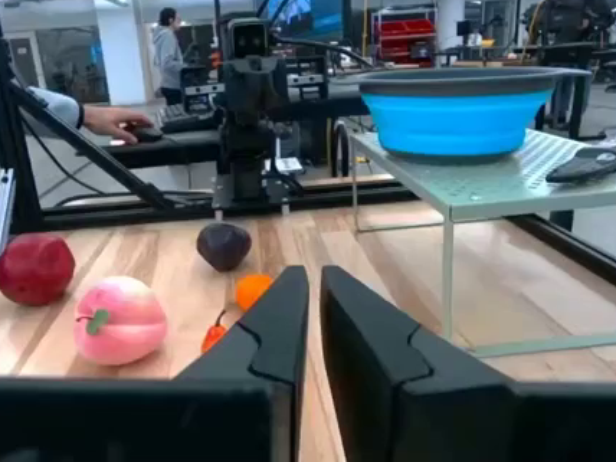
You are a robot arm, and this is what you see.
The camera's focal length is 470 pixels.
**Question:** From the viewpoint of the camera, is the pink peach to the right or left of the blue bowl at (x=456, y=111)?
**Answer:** left

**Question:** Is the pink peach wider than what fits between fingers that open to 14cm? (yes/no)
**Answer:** No

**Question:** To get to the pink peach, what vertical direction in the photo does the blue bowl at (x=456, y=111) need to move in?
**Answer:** down

